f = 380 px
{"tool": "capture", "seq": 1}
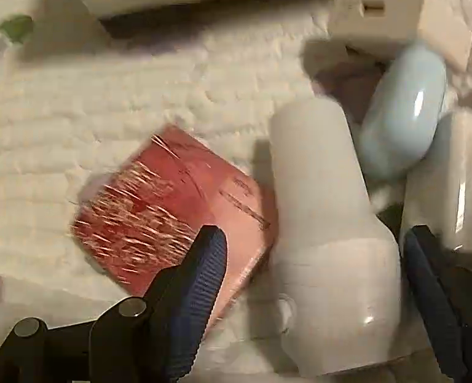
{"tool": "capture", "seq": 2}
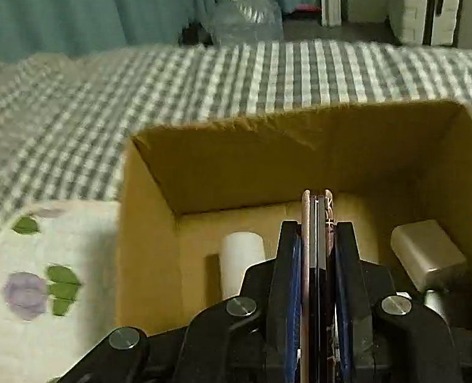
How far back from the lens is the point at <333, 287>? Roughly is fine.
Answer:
10 cm
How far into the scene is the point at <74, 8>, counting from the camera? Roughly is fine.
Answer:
111 cm
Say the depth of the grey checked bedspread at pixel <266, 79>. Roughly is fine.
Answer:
40 cm
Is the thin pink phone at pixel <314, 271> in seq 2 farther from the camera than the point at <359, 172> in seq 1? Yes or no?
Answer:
no
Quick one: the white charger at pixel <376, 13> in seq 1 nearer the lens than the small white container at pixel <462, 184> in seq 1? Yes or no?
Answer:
no
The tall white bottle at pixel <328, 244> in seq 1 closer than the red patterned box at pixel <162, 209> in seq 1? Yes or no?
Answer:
yes
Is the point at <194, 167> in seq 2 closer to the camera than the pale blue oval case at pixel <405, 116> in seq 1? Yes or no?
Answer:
no
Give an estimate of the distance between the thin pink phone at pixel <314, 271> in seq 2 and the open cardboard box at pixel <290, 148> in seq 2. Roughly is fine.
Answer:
15 cm
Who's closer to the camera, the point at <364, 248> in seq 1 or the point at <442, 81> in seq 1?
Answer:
the point at <364, 248> in seq 1
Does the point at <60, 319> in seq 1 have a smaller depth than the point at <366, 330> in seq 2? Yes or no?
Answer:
no
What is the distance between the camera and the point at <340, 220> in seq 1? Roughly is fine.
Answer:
11 cm
